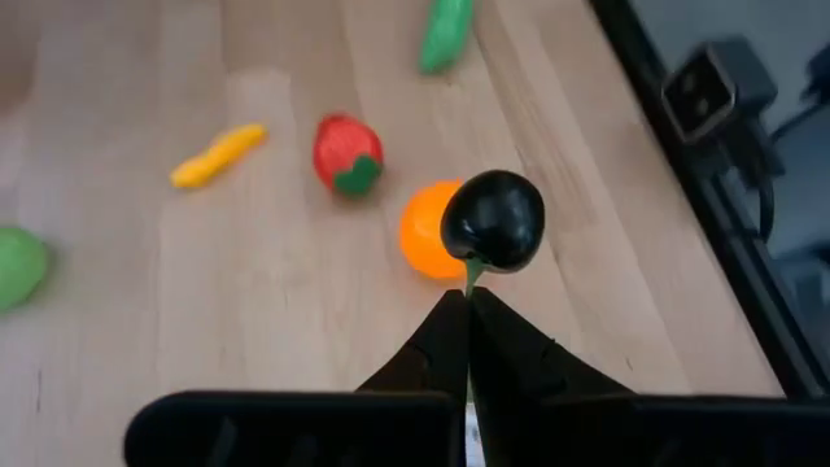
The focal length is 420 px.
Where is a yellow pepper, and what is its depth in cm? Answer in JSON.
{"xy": [218, 155], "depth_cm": 26.9}
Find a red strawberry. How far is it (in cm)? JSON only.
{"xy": [348, 156], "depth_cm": 23.2}
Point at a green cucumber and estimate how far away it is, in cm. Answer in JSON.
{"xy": [448, 33], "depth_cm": 28.3}
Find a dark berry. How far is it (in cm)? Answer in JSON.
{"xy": [493, 221], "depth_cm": 9.8}
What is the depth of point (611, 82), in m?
0.30
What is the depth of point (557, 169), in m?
0.27
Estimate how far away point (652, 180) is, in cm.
26.8
